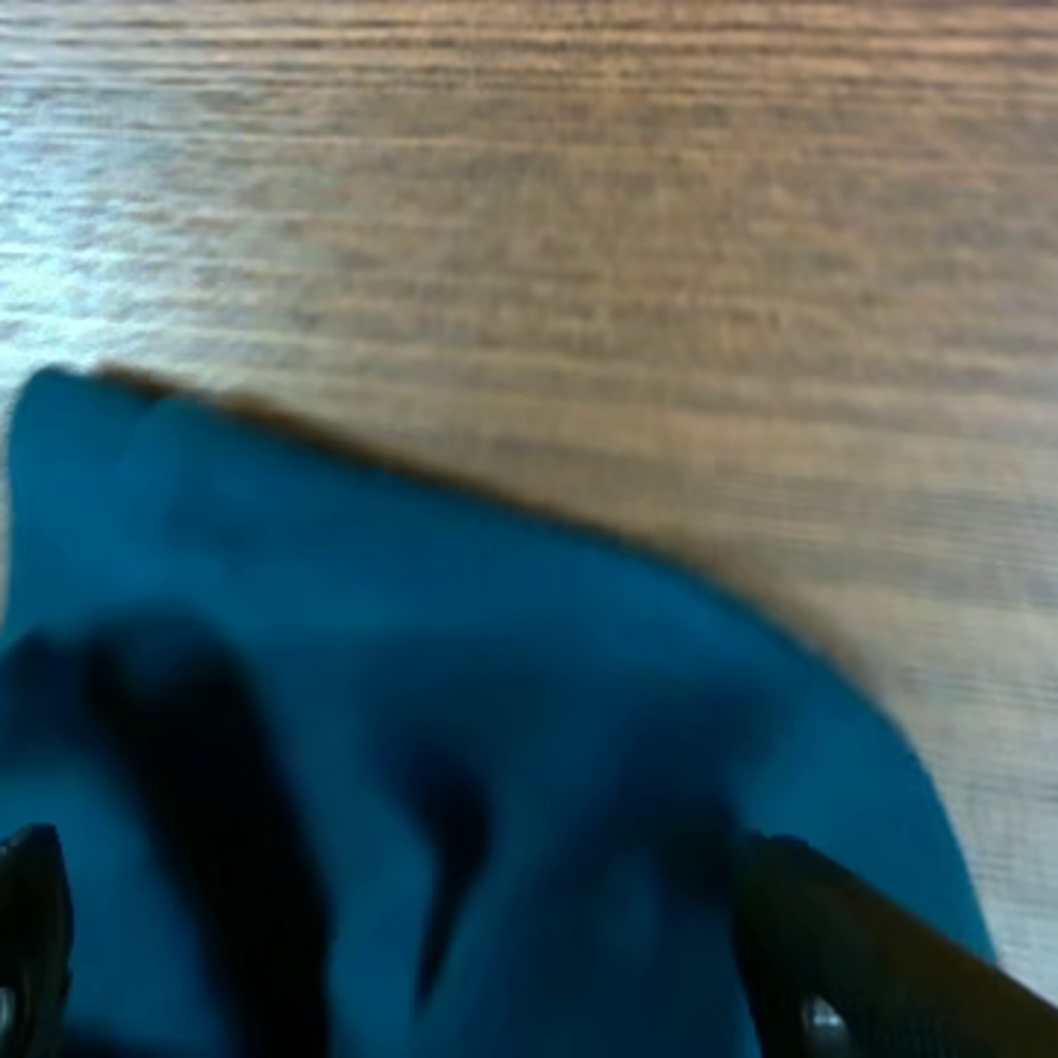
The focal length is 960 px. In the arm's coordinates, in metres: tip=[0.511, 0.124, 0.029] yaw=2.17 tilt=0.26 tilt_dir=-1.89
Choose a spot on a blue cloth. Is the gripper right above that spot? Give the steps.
Blue cloth: pixel (395, 733)
Going straight down, the gripper lands at: (459, 743)
Offset right in the picture ≈ -0.009 m
Offset up in the picture ≈ 0.001 m
Picture right, in the arm's axes = (cos(yaw), sin(yaw)) = (cos(2.17), sin(2.17)) = (-0.564, 0.826)
Picture up, in the arm's axes = (-sin(yaw), cos(yaw)) = (-0.826, -0.564)
Move = offset right * picture right + offset up * picture up = -0.009 * (-0.564, 0.826) + 0.001 * (-0.826, -0.564) = (0.004, -0.008) m
Goal = tip + move = (0.511, 0.124) + (0.004, -0.008) = (0.515, 0.116) m
Length of the move = sqrt(0.004^2 + (-0.008)^2) = 0.009 m
Lined up (within 0.02 m)? 0.009 < 0.02, so yes
